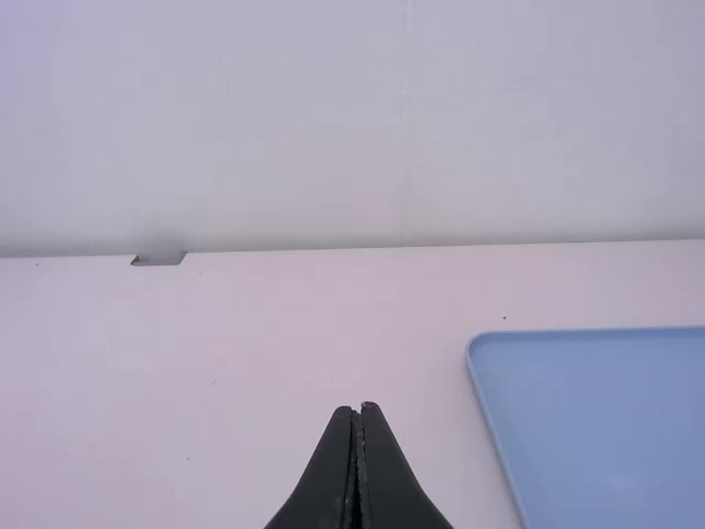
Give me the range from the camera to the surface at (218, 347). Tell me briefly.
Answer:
The surface at (218, 347) appears at a camera distance of 41.1 cm.
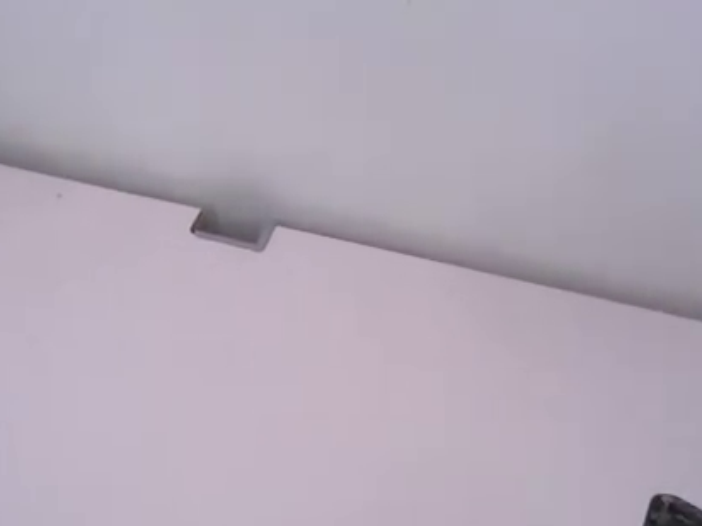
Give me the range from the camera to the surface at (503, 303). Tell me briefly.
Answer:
The surface at (503, 303) appears at a camera distance of 51.2 cm.
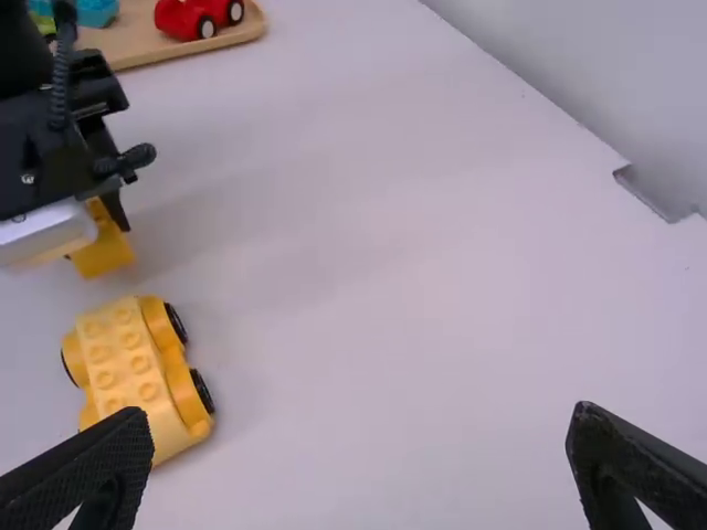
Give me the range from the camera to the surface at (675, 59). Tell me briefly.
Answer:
The surface at (675, 59) appears at a camera distance of 34.2 cm.
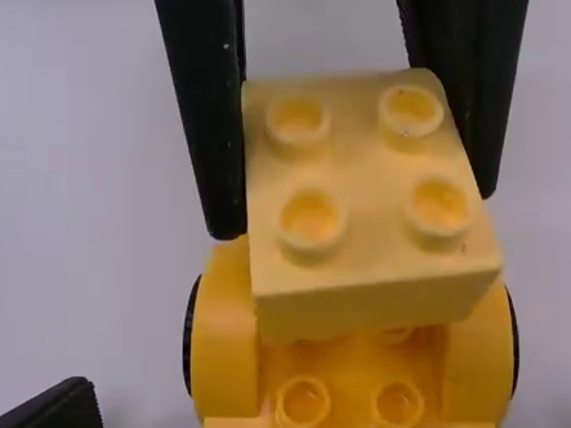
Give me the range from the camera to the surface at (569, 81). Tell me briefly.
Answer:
The surface at (569, 81) appears at a camera distance of 16.5 cm.
